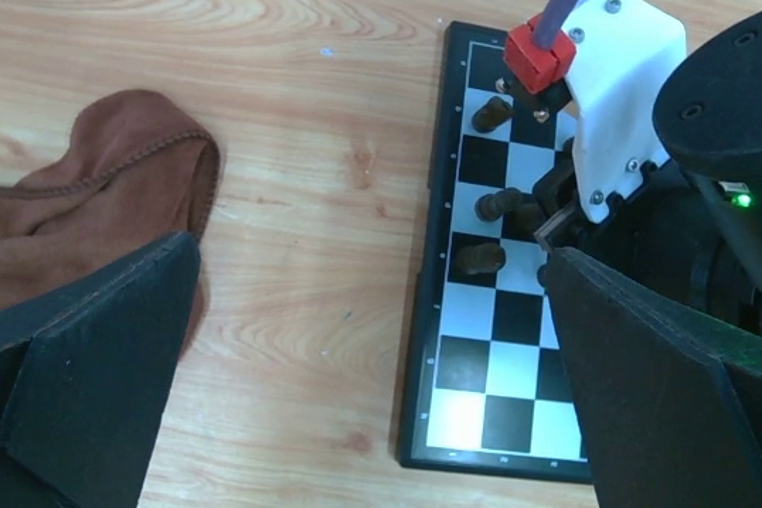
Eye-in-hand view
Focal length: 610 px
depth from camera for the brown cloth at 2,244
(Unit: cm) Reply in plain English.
Close to 32.4 cm.
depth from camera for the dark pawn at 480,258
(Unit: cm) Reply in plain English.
Close to 34.3 cm.
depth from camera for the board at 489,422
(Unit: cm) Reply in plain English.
Close to 36.4 cm.
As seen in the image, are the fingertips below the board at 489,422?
No.
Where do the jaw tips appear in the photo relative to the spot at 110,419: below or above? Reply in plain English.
In the photo, the jaw tips are above the spot at 110,419.
